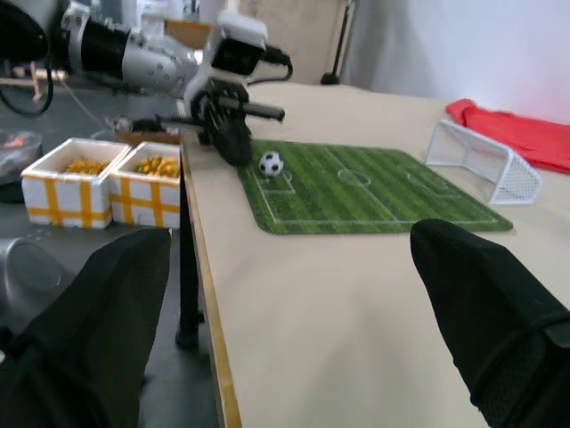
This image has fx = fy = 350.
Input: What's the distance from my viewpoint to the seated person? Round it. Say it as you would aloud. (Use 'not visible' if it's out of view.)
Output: not visible
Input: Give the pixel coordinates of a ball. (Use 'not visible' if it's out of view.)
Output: <272, 163>
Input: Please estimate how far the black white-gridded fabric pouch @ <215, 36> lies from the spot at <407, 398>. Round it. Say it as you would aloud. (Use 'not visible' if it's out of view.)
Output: not visible
